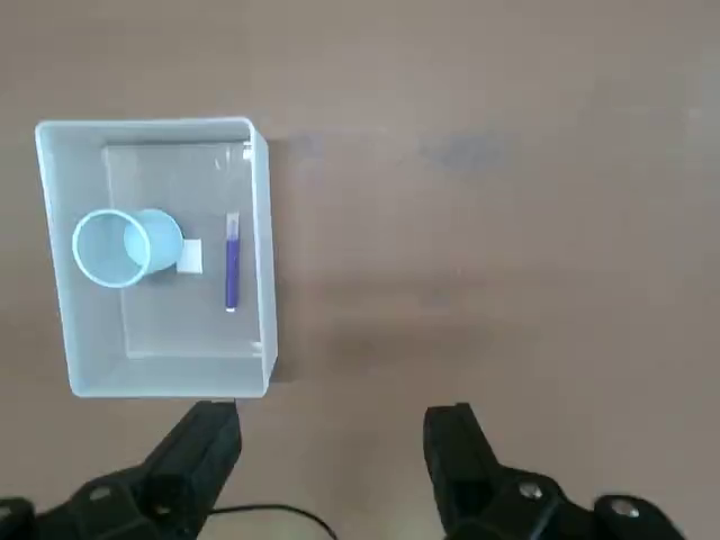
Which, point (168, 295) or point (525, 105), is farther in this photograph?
point (168, 295)

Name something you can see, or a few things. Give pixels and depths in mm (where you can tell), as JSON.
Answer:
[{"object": "purple marker", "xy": [232, 261], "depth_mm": 588}, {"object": "small white label", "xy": [190, 257], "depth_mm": 589}, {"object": "blue pencil holder", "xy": [113, 248], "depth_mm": 573}, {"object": "clear plastic box", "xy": [146, 131]}]

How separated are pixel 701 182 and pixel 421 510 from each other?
23.72 inches

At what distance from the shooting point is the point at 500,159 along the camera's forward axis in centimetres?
56.1

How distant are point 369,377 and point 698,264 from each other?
1.551 feet

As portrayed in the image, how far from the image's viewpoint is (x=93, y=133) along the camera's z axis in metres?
0.51

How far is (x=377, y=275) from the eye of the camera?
1.940 feet

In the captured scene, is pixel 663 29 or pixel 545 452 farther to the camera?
pixel 545 452

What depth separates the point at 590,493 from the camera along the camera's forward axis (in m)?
0.65

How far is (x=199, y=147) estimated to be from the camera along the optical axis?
0.56 m

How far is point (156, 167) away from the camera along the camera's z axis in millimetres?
569

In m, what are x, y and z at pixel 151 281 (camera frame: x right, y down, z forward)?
(-0.292, 0.010, 0.597)

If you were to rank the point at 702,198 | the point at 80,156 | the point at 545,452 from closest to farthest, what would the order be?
the point at 80,156
the point at 702,198
the point at 545,452

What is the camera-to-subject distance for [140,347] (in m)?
0.61

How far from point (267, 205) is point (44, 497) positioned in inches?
22.66

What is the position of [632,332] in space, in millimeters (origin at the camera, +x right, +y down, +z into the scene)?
(375, 80, 601)

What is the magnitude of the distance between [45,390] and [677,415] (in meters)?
0.92

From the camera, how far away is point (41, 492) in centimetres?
66.0
